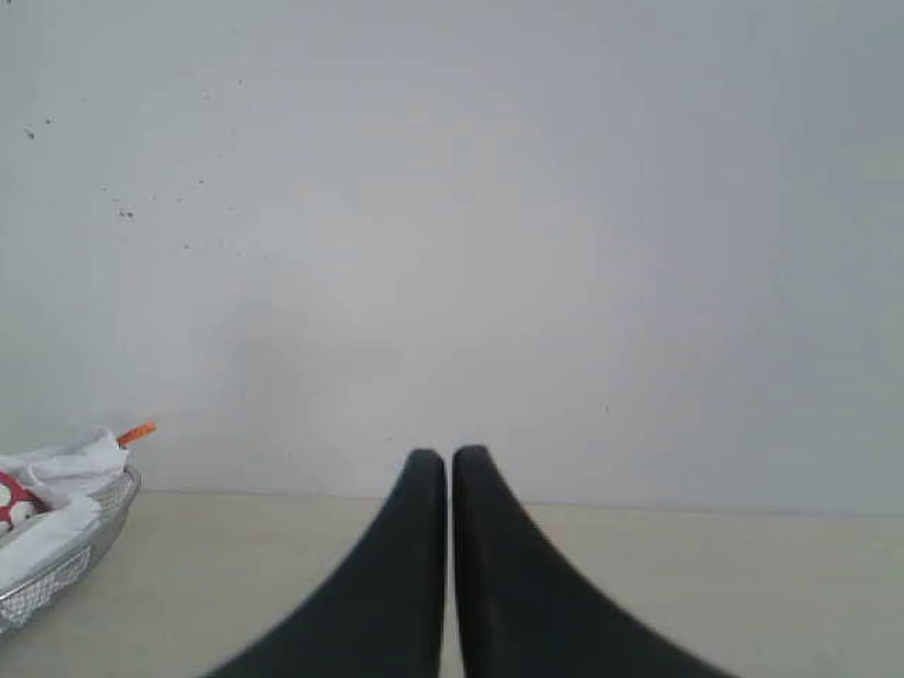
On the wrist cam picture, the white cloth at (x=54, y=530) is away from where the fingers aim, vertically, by nineteen centimetres down.
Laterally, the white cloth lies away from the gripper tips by twenty-three centimetres to the left.
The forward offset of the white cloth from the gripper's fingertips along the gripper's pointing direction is twenty-four centimetres.
